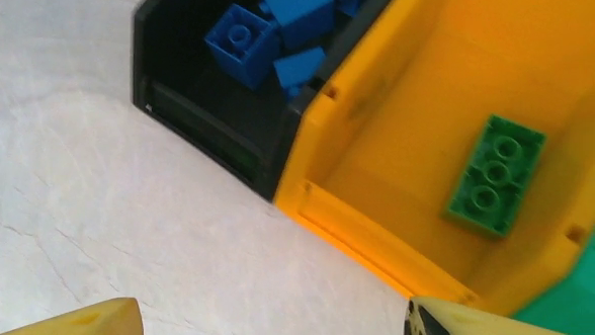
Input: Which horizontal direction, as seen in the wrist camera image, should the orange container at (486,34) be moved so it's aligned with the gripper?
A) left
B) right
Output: A)
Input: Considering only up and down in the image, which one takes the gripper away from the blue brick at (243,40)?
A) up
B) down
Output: B)
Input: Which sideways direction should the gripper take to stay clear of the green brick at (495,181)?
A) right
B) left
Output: B)
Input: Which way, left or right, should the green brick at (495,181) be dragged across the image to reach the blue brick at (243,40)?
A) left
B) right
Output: A)
